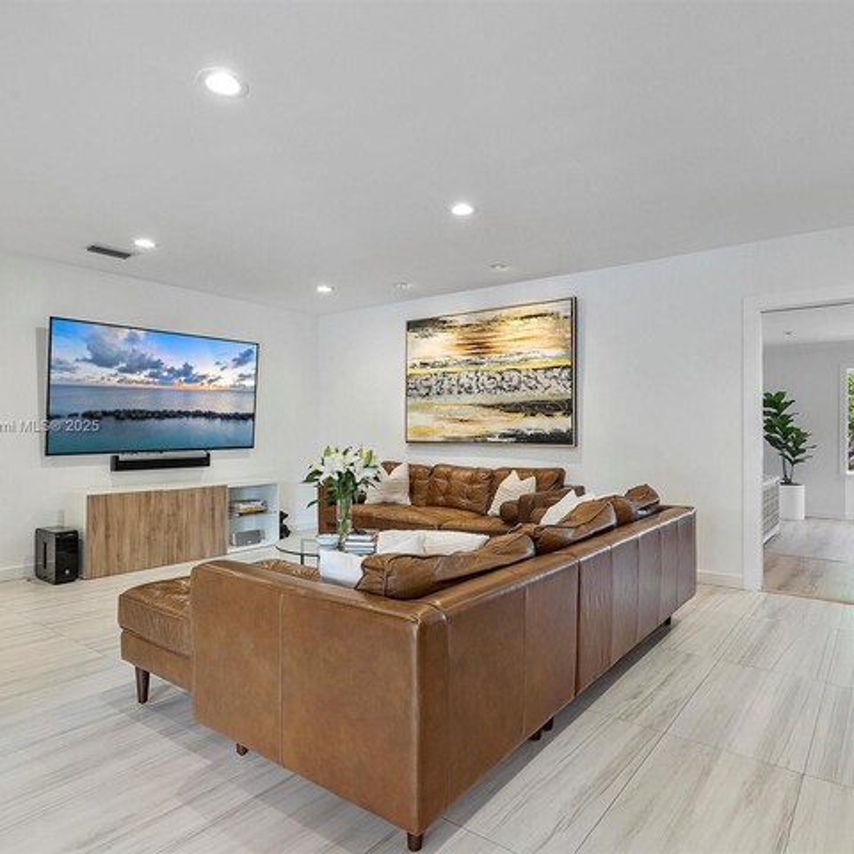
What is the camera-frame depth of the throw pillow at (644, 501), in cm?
359.0
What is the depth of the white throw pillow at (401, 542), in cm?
232.5
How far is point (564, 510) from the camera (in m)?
4.04
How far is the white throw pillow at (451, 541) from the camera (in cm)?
239.1
